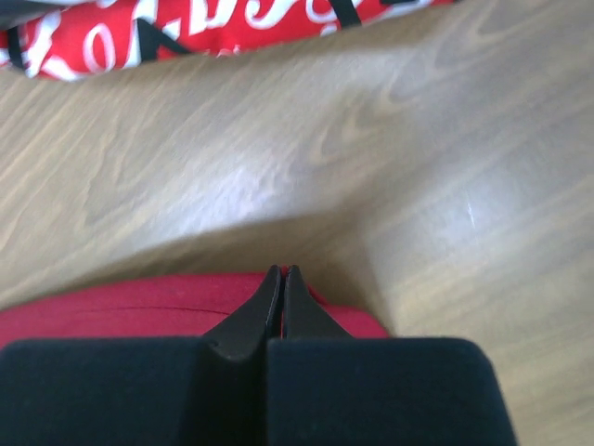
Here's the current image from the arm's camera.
- Quick one: the lettered red shirt at column 186, row 32 or the point at column 510, row 229, which is farther out from the camera?
- The point at column 510, row 229
- Q: distance between the lettered red shirt at column 186, row 32 and the point at column 303, row 418 (cm)?
- About 15.9 cm
- What distance is there between the point at column 573, row 350 and the point at column 278, row 201 (cm)?
- About 19.2 cm
- Tell me the distance between the point at column 510, row 229 and the point at column 329, row 66. [cm]
- About 13.1 cm
- In this picture, how far from the camera is the point at column 573, row 185 (cm)?
- About 18.4 cm
- If I'm looking through this camera, how far away is the point at column 436, row 210 (cm)?
- About 20.0 cm
